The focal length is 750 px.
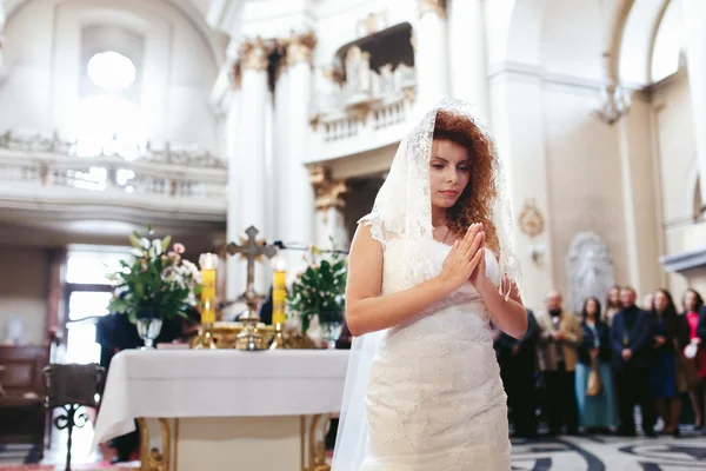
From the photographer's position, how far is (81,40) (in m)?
19.2

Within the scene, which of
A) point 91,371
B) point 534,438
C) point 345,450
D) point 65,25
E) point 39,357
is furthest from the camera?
point 65,25

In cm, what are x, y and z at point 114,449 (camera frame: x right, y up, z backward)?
(-242, -217, -761)

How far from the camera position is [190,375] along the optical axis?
13.2 feet

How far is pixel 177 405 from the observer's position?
3965mm

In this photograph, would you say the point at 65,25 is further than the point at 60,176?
Yes

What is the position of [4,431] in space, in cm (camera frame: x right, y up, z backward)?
(-435, -244, -934)

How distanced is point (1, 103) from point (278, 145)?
7785mm

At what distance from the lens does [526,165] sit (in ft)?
34.4

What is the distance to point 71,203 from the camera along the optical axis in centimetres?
1505

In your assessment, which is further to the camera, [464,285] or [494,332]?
[494,332]

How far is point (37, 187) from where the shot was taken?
14906mm

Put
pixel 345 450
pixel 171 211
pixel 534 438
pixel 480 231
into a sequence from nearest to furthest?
1. pixel 480 231
2. pixel 345 450
3. pixel 534 438
4. pixel 171 211

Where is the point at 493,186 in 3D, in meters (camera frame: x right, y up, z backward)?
(0.39, 0.14, -2.10)

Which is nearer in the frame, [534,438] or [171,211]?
[534,438]

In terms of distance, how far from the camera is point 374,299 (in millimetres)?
1862

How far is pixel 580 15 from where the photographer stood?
1124 cm

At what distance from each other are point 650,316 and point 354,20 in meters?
8.48

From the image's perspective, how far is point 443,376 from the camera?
1.83 m

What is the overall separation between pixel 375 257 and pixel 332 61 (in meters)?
13.0

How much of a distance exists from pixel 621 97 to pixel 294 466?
27.3 ft

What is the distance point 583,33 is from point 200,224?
9.25 m

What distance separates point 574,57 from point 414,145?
10106 mm
